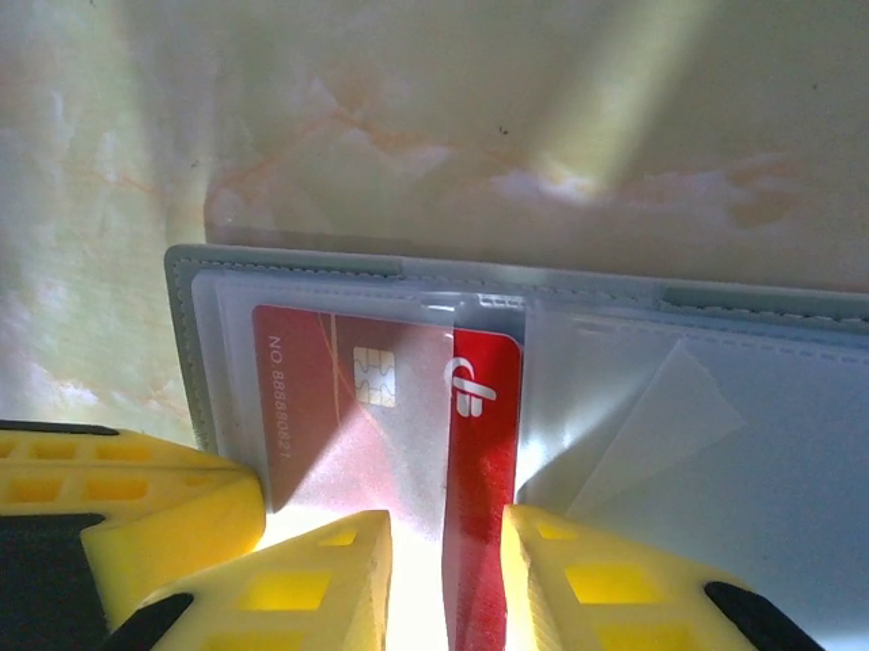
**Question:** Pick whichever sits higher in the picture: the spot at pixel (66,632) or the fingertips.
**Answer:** the fingertips

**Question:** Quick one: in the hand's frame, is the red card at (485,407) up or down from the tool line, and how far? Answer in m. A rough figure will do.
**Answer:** 0.02m up

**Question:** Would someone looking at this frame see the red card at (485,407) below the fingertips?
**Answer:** no

